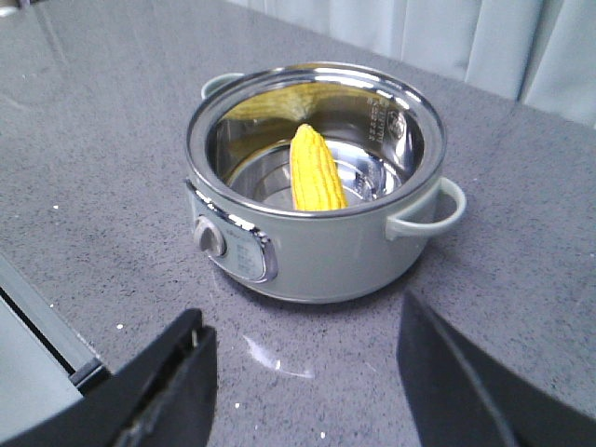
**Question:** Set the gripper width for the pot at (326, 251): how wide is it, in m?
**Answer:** 0.215m.

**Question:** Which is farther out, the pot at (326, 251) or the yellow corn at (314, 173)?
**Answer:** The yellow corn.

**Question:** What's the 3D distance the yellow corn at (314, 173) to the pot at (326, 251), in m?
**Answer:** 0.102m.

